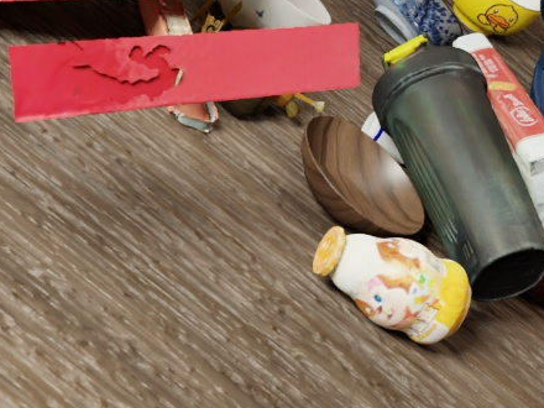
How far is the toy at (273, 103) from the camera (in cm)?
89.9
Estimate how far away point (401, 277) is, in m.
0.755
